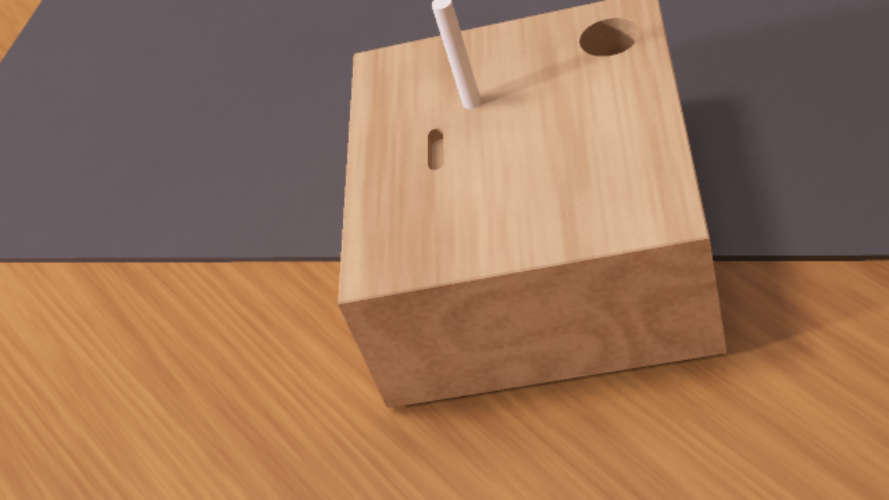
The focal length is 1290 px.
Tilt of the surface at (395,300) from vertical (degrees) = 2
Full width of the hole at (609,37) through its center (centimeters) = 2.0
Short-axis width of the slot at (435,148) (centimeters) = 0.5
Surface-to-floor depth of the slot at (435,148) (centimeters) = 0.5
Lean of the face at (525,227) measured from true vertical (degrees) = 90
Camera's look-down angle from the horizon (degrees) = 44
